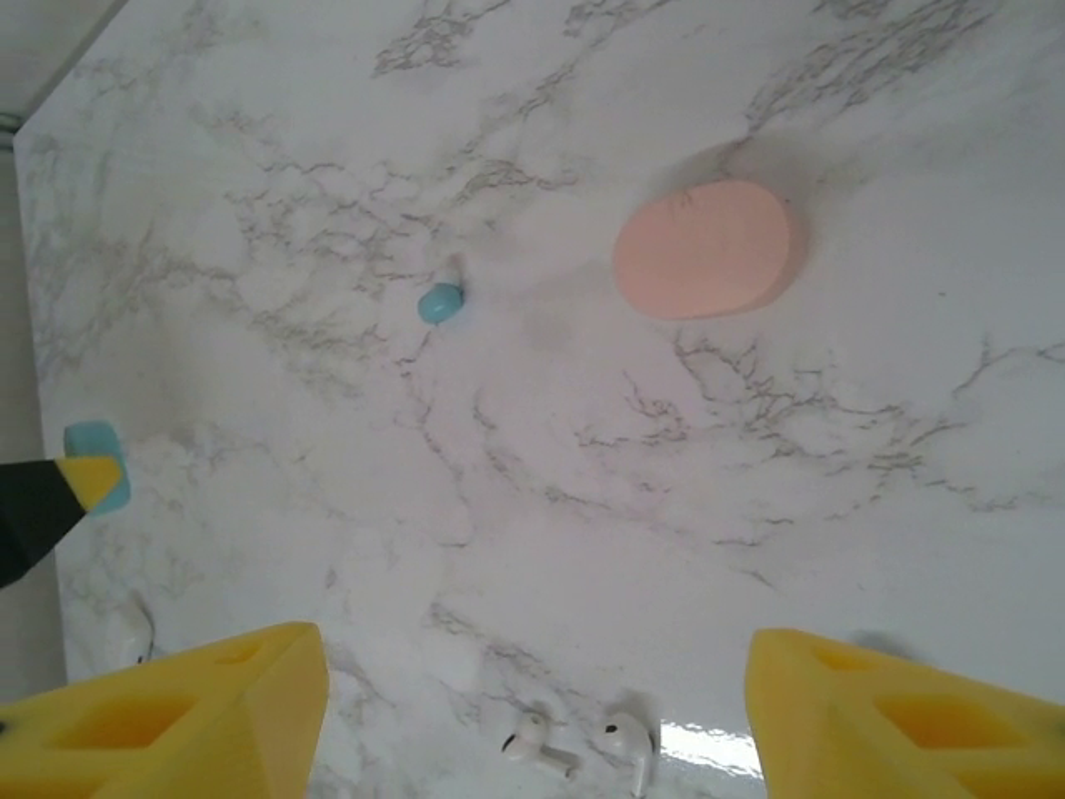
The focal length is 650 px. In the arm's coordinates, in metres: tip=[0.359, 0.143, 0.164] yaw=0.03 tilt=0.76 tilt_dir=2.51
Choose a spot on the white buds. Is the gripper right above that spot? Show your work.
White buds: at (626, 744)
Going straight down, the gripper lands at: (815, 500)
Error right in the image ≈ -0.064 m
Error up in the image ≈ -0.097 m
Image right, in the arm's axes = (cos(yaw), sin(yaw)) = (cos(0.03), sin(0.03)) = (1.000, 0.030)
Image up, in the arm's axes = (-sin(yaw), cos(yaw)) = (-0.030, 1.000)
Move = error right · image right + error up · image up = -0.064 · (1.000, 0.030) + (-0.097) · (-0.030, 1.000) = (-0.061, -0.099) m
Goal = tip + move = (0.359, 0.143) + (-0.061, -0.099) = (0.298, 0.044) m
Distance to move = √((-0.061)² + (-0.099)²) = 0.116 m
Lined up (within 0.02 m)? 0.116 ≥ 0.02, so no
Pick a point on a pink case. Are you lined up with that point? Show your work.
Pink case: at (709, 250)
Going straight down, the gripper lands at: (815, 500)
Error right in the image ≈ -0.024 m
Error up in the image ≈ 0.080 m
Image right, in the arm's axes = (cos(yaw), sin(yaw)) = (cos(0.03), sin(0.03)) = (1.000, 0.030)
Image up, in the arm's axes = (-sin(yaw), cos(yaw)) = (-0.030, 1.000)
Move = error right · image right + error up · image up = -0.024 · (1.000, 0.030) + 0.080 · (-0.030, 1.000) = (-0.026, 0.079) m
Goal = tip + move = (0.359, 0.143) + (-0.026, 0.079) = (0.333, 0.222) m
Distance to move = √((-0.026)² + 0.079²) = 0.083 m
Lined up (within 0.02 m)? 0.083 ≥ 0.02, so no
